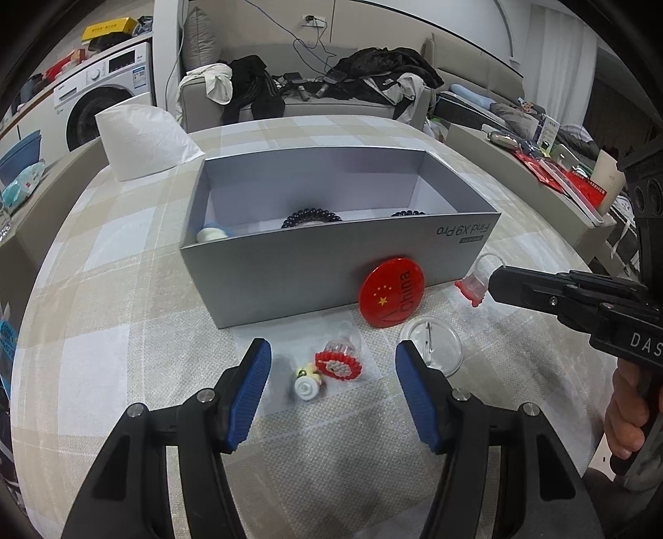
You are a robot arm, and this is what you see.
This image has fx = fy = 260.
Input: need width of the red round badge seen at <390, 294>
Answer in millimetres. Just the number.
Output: 42
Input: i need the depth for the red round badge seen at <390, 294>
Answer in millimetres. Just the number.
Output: 137
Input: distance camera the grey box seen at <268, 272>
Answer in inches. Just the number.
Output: 4.5
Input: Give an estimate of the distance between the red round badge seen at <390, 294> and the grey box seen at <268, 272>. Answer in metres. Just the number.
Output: 0.066
